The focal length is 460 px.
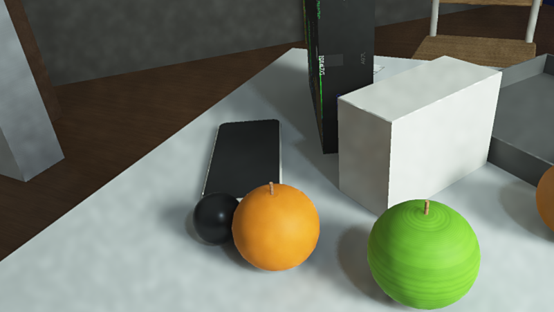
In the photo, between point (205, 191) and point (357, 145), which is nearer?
point (357, 145)

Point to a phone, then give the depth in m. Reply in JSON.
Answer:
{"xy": [245, 158], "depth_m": 0.484}

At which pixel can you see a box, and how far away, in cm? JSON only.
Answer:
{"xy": [416, 131], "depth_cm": 36.0}

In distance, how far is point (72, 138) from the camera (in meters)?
2.473

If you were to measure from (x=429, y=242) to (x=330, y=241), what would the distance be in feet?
0.366

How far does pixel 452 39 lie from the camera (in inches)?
76.47

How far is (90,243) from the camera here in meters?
0.402

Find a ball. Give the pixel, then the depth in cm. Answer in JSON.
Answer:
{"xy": [215, 217], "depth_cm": 36.1}

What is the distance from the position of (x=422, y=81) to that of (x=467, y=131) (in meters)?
0.061

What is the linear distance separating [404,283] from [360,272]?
0.215ft

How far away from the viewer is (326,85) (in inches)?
17.68

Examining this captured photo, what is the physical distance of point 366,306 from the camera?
31.8 centimetres

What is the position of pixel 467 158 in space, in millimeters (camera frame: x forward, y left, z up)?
(424, -177, -2)

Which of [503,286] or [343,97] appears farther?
[343,97]

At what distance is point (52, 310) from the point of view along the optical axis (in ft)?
1.121

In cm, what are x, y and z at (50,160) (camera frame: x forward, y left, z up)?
(222.3, 108.3, -2.0)

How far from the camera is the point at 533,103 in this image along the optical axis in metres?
0.542

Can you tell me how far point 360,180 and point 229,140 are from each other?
0.588 ft

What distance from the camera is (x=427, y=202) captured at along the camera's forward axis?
28.6cm
